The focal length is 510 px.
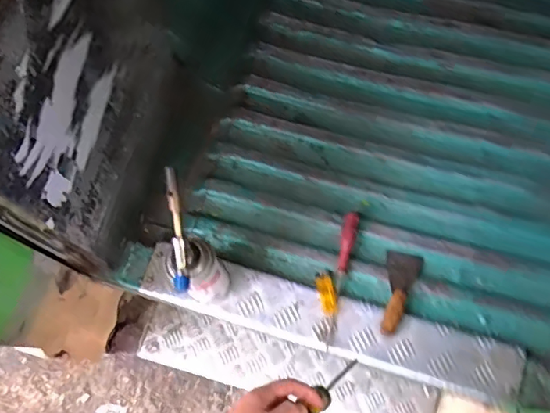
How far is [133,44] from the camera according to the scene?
2.277ft

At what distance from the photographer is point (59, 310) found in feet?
2.49

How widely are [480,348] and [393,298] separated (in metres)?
0.14

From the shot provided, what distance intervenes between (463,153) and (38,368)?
1.04 metres

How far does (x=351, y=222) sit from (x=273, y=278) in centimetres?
15.4

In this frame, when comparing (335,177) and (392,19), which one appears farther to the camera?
(392,19)

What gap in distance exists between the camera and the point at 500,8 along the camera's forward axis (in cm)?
96.0

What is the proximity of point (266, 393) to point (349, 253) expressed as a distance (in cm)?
34.1

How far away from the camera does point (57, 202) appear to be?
0.61 m

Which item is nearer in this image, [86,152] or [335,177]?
[86,152]

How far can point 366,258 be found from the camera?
2.711ft

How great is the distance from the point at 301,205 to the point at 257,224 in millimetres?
81

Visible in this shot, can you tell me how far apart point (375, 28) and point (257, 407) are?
2.381 ft

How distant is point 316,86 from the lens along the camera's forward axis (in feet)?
3.02

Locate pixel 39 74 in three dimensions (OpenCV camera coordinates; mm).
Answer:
(-242, -135, 529)

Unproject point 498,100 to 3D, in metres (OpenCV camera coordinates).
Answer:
(0.383, -0.182, 0.885)

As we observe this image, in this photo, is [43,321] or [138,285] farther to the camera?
[138,285]

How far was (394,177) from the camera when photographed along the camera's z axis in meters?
0.87

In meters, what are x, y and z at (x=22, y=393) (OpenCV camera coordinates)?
(-0.585, 0.431, 1.192)

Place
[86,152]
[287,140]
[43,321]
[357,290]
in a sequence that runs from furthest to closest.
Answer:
1. [287,140]
2. [357,290]
3. [43,321]
4. [86,152]

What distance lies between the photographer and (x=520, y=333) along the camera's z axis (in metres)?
0.76

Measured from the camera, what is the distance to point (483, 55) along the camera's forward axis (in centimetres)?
91.2

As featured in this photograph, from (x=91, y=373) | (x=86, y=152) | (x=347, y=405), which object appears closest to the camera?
(x=86, y=152)
